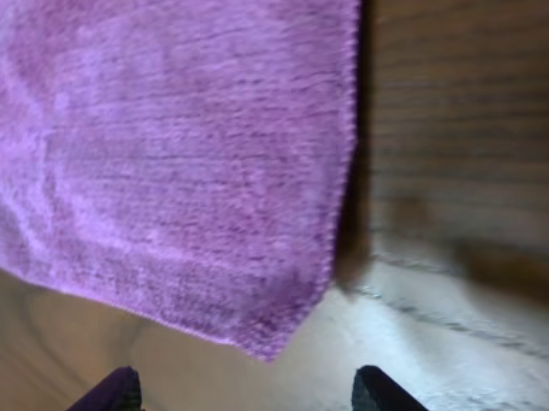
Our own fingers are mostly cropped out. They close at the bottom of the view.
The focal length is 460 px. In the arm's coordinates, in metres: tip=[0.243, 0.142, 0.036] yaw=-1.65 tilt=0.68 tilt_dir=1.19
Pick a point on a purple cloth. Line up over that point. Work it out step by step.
Purple cloth: pixel (136, 107)
Spot straight below the gripper: (346, 322)
Offset right in the picture ≈ -0.087 m
Offset up in the picture ≈ 0.060 m
Picture right, in the arm's axes = (cos(yaw), sin(yaw)) = (cos(-1.65), sin(-1.65)) = (-0.079, -0.997)
Picture up, in the arm's axes = (-sin(yaw), cos(yaw)) = (0.997, -0.079)
Move = offset right * picture right + offset up * picture up = -0.087 * (-0.079, -0.997) + 0.060 * (0.997, -0.079) = (0.067, 0.082) m
Goal = tip + move = (0.243, 0.142) + (0.067, 0.082) = (0.310, 0.224) m
Distance to move = sqrt(0.067^2 + 0.082^2) = 0.106 m
Lined up before moving (within 0.02 m)? 0.106 >= 0.02, so no
